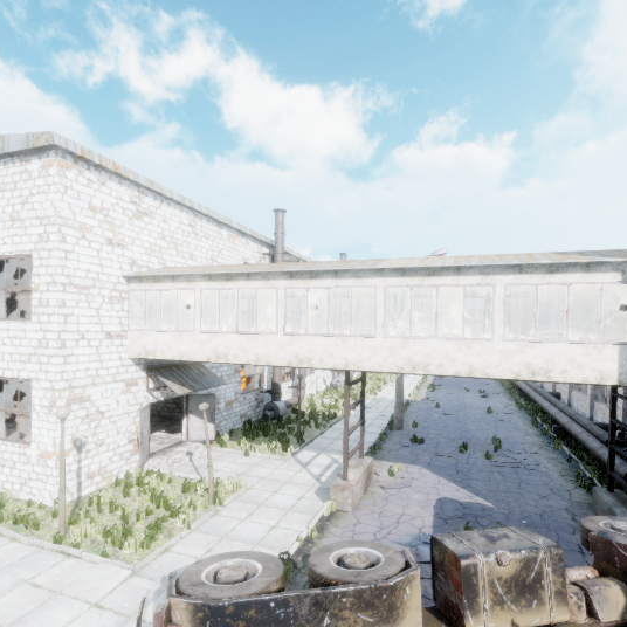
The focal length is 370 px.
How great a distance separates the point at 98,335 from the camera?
43.5 ft

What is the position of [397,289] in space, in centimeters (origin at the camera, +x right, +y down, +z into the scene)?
(322, -87, 1422)

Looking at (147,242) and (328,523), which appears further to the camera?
(147,242)

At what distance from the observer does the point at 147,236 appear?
15.4m

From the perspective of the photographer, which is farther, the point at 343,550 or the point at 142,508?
the point at 142,508

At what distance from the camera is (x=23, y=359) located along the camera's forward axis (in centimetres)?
1244

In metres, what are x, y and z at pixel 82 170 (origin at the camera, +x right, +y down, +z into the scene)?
(-7.45, -4.58, 12.90)

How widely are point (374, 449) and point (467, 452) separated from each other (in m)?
4.54

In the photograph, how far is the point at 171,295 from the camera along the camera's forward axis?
54.0ft

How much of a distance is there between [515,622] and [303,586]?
5315 mm

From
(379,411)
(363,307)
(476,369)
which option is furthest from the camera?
(363,307)

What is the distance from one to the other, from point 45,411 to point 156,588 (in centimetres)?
703

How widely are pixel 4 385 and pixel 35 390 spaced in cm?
1987

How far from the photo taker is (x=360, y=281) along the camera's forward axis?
11.2m

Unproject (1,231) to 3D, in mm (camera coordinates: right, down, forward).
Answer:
(-10144, -2626, 13013)

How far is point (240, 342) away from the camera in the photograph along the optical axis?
12.6 metres

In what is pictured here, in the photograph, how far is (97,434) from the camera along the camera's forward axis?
13091mm

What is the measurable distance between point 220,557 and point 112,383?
10.7 metres

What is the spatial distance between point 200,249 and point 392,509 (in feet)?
45.7

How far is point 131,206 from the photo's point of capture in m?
14.7

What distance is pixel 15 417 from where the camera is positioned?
21.7 m

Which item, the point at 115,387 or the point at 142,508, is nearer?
the point at 142,508

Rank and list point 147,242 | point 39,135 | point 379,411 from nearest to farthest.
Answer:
point 39,135 < point 147,242 < point 379,411
